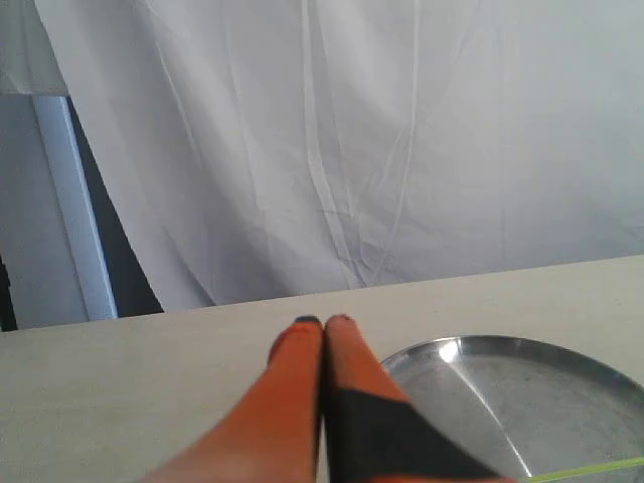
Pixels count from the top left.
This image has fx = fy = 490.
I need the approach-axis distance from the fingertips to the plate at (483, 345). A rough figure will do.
34 cm
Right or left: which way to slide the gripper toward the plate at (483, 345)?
right
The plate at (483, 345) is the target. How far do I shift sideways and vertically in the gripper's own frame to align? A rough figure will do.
right 17 cm and down 24 cm
